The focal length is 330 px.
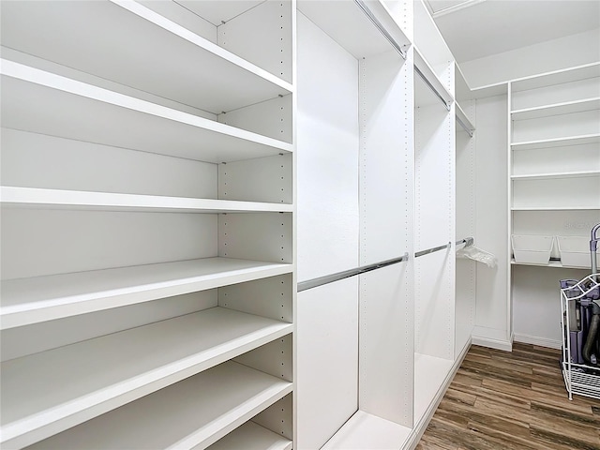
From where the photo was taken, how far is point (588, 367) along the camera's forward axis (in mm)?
2455

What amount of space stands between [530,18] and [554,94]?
0.78m

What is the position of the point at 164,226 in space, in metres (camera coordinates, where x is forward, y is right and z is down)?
(1.06, -0.43, 0.00)

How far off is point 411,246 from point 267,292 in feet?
3.30

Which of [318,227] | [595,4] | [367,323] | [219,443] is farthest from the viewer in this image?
[595,4]

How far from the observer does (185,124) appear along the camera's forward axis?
2.39 feet

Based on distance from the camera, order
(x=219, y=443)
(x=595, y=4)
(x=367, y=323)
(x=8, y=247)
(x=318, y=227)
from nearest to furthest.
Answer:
1. (x=8, y=247)
2. (x=219, y=443)
3. (x=318, y=227)
4. (x=367, y=323)
5. (x=595, y=4)

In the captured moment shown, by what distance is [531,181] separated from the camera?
3195 mm

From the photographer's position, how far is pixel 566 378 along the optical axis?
8.39 ft

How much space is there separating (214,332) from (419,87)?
80.5 inches

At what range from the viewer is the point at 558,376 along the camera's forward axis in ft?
8.84

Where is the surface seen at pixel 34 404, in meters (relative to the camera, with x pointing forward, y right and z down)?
(0.59, -0.47, 0.32)

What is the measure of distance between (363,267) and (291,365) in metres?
0.76

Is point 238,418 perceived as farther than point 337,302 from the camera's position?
No

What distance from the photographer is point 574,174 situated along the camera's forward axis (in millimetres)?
2818

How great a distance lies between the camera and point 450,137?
2.65 meters

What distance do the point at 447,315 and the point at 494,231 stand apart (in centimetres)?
123

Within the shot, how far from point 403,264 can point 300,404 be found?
874mm

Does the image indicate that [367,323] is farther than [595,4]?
No

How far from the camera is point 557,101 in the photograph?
307 cm

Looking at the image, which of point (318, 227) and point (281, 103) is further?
point (318, 227)

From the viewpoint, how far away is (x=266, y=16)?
1057 mm

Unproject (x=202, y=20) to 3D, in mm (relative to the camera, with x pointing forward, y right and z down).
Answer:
(1155, -336, -710)
